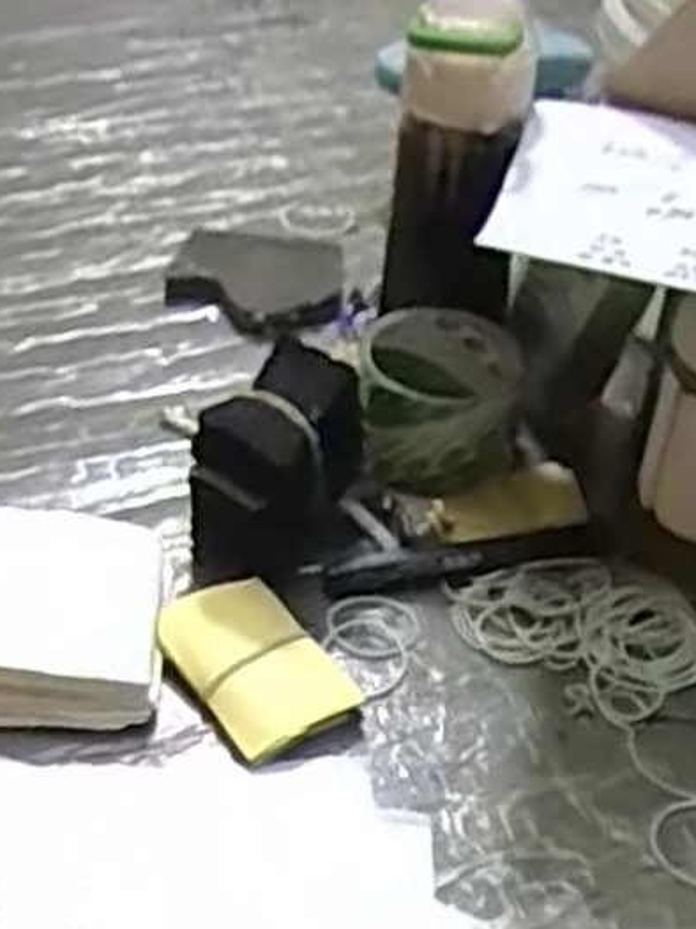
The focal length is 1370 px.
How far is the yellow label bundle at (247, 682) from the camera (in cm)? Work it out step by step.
Opposite edges: (195, 590), (307, 738)
Physical size ~ 8.6 cm
Size in the image = sqrt((307 - 195)**2 + (738 - 590)**2) = 186 px
Distance from the camera = focal length * physical size / size in the image = 1370 * 8.6 / 186 = 63.3 cm
